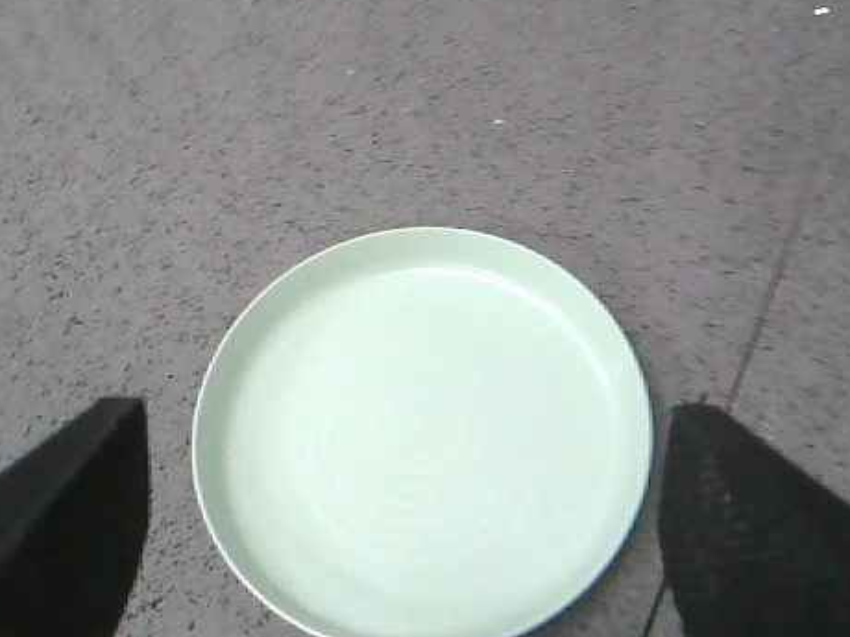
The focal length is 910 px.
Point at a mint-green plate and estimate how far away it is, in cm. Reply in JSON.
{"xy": [424, 420], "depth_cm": 39.1}
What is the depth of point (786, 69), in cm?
50.4
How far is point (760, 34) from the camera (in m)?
0.521
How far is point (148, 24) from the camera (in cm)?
57.1
